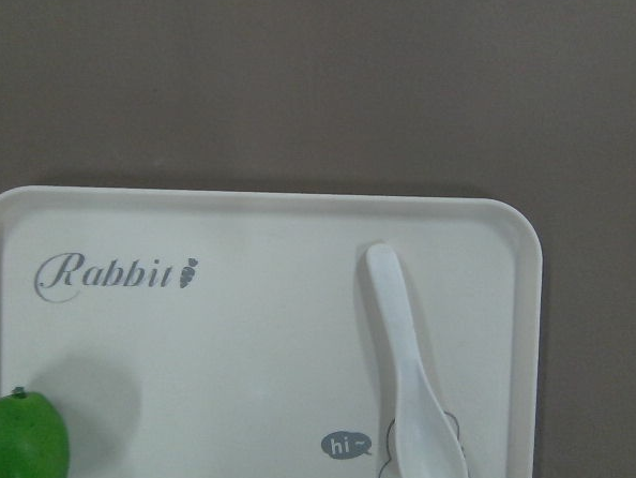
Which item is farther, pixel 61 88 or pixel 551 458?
pixel 551 458

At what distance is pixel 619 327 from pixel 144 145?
29.1 cm

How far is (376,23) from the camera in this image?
27.7 cm

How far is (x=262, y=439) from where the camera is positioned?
27.9 centimetres

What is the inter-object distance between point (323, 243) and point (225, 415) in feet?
0.36

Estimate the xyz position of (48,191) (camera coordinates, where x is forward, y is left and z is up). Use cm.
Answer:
(26.3, 14.3, 2.5)

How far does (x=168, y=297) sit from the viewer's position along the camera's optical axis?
27.5 cm

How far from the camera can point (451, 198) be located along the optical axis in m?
0.28

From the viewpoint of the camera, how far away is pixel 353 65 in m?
0.28

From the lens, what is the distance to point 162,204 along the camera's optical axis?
27.1 centimetres

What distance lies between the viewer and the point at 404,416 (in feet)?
0.93

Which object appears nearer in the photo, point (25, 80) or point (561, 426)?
point (25, 80)

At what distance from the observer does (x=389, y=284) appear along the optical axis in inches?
11.03

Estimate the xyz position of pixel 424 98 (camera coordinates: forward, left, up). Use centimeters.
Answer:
(28.0, -6.0, 7.9)

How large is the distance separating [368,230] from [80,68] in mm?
180

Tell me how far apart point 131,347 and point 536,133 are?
258 millimetres

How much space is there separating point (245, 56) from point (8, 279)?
17.7 centimetres

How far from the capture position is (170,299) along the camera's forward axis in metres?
0.28

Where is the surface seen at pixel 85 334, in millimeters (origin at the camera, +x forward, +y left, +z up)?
(273, 128, -53)

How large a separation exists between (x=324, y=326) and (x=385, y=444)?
7.6 cm
